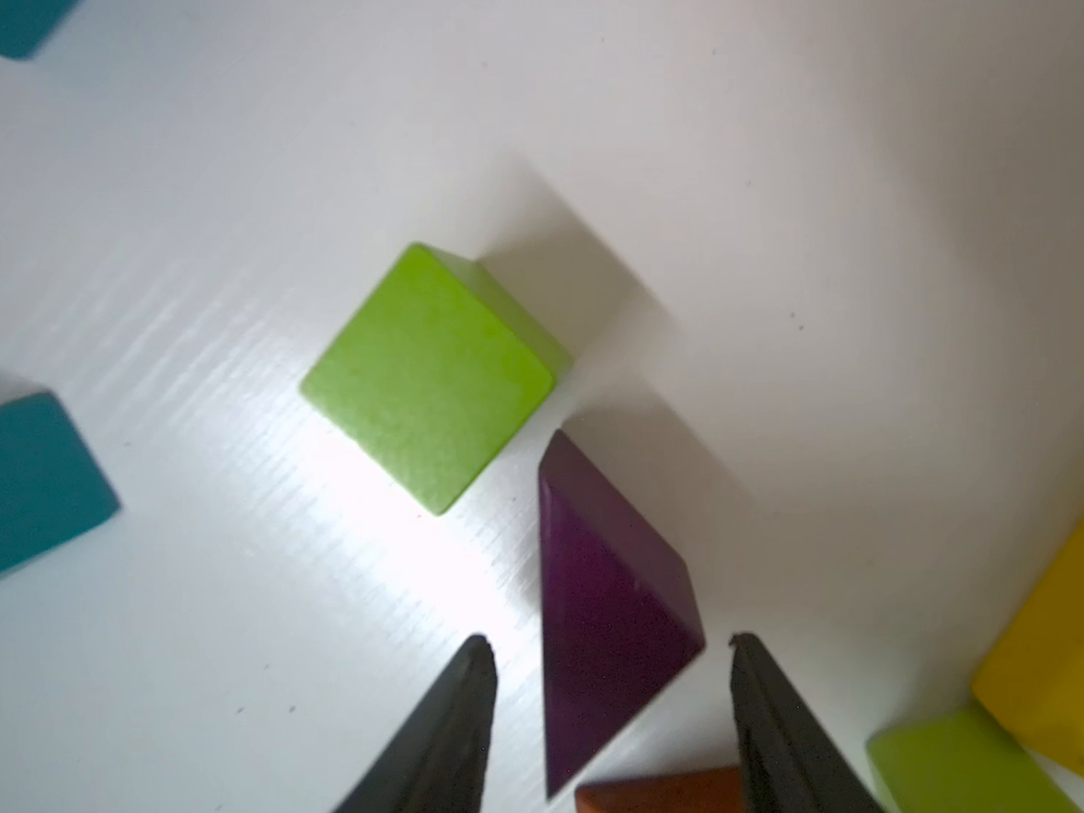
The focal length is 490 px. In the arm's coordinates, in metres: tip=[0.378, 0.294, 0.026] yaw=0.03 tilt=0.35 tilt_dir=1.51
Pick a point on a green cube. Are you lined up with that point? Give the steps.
Green cube: at (425, 377)
Going straight down, the gripper lands at: (608, 666)
Error right in the picture ~ -0.029 m
Error up in the picture ~ 0.054 m
Picture right, in the arm's axes = (cos(yaw), sin(yaw)) = (cos(0.03), sin(0.03)) = (1.000, 0.030)
Picture up, in the arm's axes = (-sin(yaw), cos(yaw)) = (-0.030, 1.000)
Move = error right * picture right + error up * picture up = -0.029 * (1.000, 0.030) + 0.054 * (-0.030, 1.000) = (-0.031, 0.053) m
New position = tip + move = (0.378, 0.294) + (-0.031, 0.053) = (0.347, 0.347) m
Length of the move = sqrt((-0.031)**2 + 0.053**2) = 0.061 m
Lined up (within 0.02 m)? 0.061 >= 0.02, so no
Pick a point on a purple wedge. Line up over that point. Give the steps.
Purple wedge: at (607, 609)
Going straight down, the gripper lands at: (608, 666)
Error right in the picture ~ -0.001 m
Error up in the picture ~ 0.016 m
Picture right, in the arm's axes = (cos(yaw), sin(yaw)) = (cos(0.03), sin(0.03)) = (1.000, 0.030)
Picture up, in the arm's axes = (-sin(yaw), cos(yaw)) = (-0.030, 1.000)
Move = error right * picture right + error up * picture up = -0.001 * (1.000, 0.030) + 0.016 * (-0.030, 1.000) = (-0.001, 0.016) m
New position = tip + move = (0.378, 0.294) + (-0.001, 0.016) = (0.377, 0.310) m
Length of the move = sqrt((-0.001)**2 + 0.016**2) = 0.016 m
Lined up to begin with (within 0.02 m)? 0.016 < 0.02, so yes
